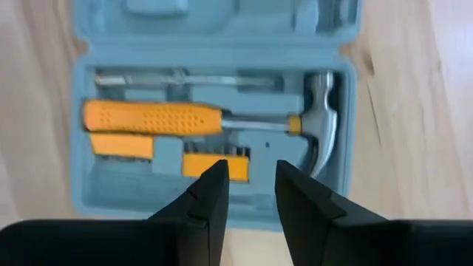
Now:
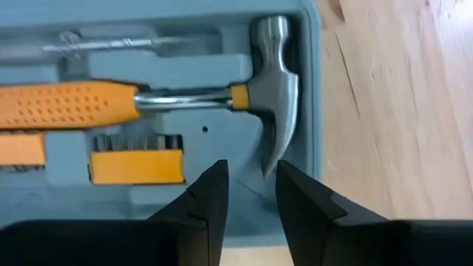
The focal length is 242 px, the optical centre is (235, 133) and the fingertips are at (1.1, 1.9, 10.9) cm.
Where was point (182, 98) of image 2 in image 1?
[253, 122]
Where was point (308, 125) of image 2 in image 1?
[342, 150]
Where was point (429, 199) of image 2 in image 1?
[433, 211]
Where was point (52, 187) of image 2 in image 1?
[154, 175]
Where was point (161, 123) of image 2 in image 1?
[236, 138]
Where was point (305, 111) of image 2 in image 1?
[341, 140]
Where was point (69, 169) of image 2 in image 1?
[168, 163]
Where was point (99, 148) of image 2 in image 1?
[188, 150]
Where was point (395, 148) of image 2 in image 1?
[407, 174]
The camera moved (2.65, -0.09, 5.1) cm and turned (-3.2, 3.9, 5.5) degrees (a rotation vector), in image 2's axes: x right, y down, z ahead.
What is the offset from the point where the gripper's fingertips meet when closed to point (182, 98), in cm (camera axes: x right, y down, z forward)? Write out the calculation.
Same point in image 1: (253, 122)
Lens distortion: small
Without the rotation = (253, 122) rotated by (3.2, -3.9, -5.5) degrees = (235, 108)
Shift in x = 235 - 182 = 53 px
Pixels from centre = 235 - 235 = 0 px
Depth = (focal length * move right - pixels from centre * move ahead) / shift = (242 * 2.65 - 0 * 5.1) / 53 = (641.3 - 0) / 53 = 641.3 / 53 = 12.1 cm
Right of the camera = (x - centre x) * depth / focal length = (182 - 235) * 12.1 / 242 = -2.6 cm
Down from the camera = (y - centre y) * depth / focal length = (98 - 133) * 12.1 / 242 = -1.8 cm
From the fingertips = (right, down, depth) - fingertips = (-2.6, -1.8, 12.1) - (1.1, 1.9, 10.9) = (-3.7, -3.7, 1.2) cm
Between the fingers? no
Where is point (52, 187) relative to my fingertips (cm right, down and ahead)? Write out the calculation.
Same point in image 1: (154, 175)
Lens distortion: small
Without the rotation = (154, 175) rotated by (3.2, -3.9, -5.5) degrees = (140, 171)
Shift in x = 140 - 52 = 88 px
Pixels from centre = 140 - 235 = -95 px
Depth = (focal length * move right - pixels from centre * move ahead) / shift = (242 * 2.65 - (-95) * 5.1) / 88 = (641.3 - (-484.5)) / 88 = 1125.8 / 88 = 12.8 cm
Right of the camera = (x - centre x) * depth / focal length = (52 - 235) * 12.8 / 242 = -9.7 cm
Down from the camera = (y - centre y) * depth / focal length = (187 - 133) * 12.8 / 242 = 2.9 cm
From the fingertips = (right, down, depth) - fingertips = (-9.7, 2.9, 12.8) - (1.1, 1.9, 10.9) = (-10.8, 1.0, 1.9) cm
Between the fingers? no
